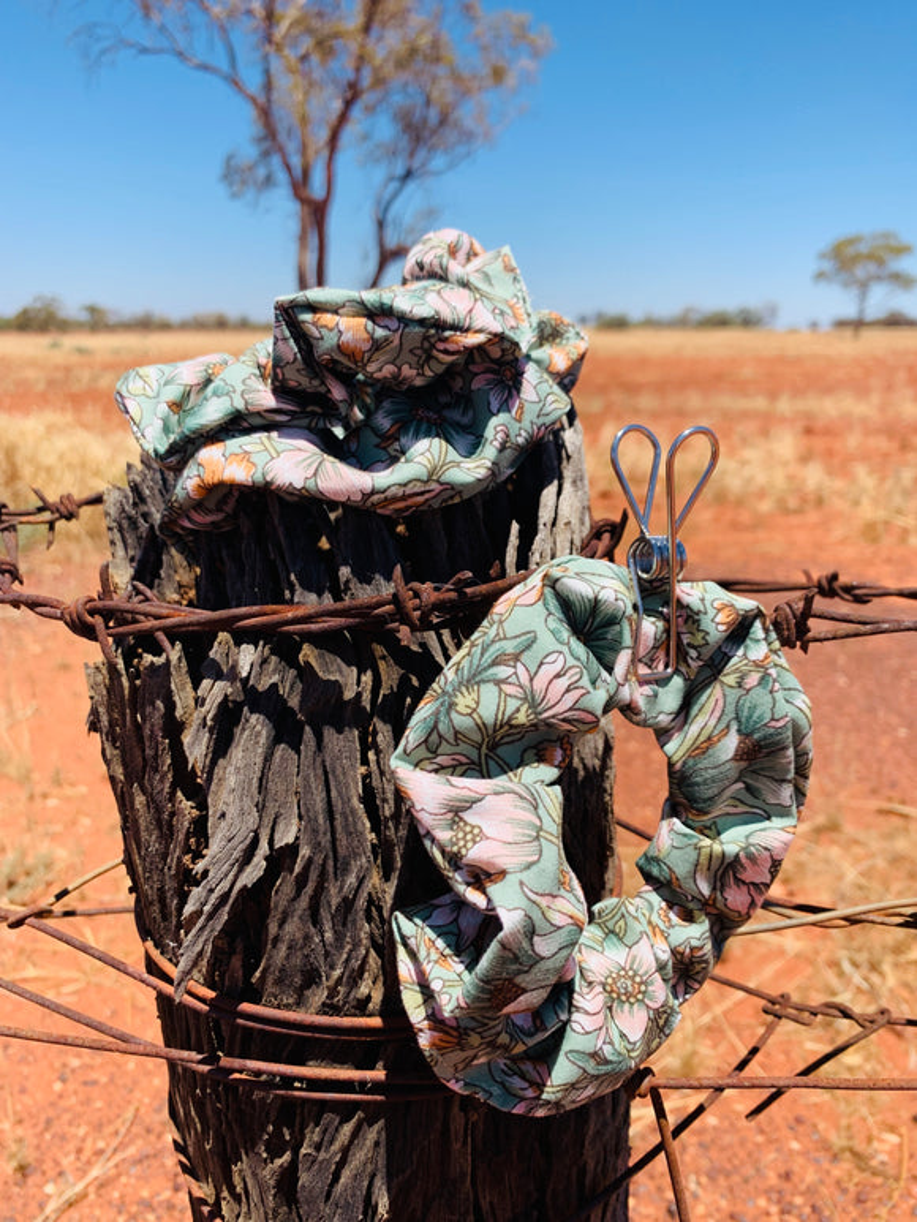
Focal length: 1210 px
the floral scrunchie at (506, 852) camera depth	27 centimeters
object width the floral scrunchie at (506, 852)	9 centimeters
